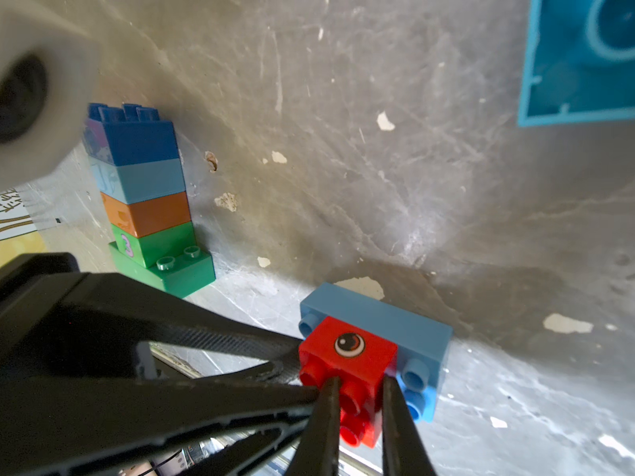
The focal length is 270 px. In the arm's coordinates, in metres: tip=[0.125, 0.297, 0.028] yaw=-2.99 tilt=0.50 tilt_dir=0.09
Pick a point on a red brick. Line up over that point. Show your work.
Red brick: pixel (372, 358)
Going straight down, the gripper lands at: (357, 392)
Gap right in the image: about 0.004 m
Gap up in the image: about 0.016 m
Image right, in the arm's axes = (cos(yaw), sin(yaw)) = (cos(-2.99), sin(-2.99)) = (-0.989, -0.151)
Image up, in the arm's axes = (-sin(yaw), cos(yaw)) = (0.151, -0.989)
Move = gap right * image right + gap up * image up = 0.004 * (-0.989, -0.151) + 0.016 * (0.151, -0.989) = (-0.002, -0.016) m
Goal = tip + move = (0.125, 0.297) + (-0.002, -0.016) = (0.123, 0.281) m
Distance to move = sqrt((-0.002)^2 + (-0.016)^2) = 0.016 m
Lined up before moving (within 0.02 m)? 0.016 < 0.02, so yes
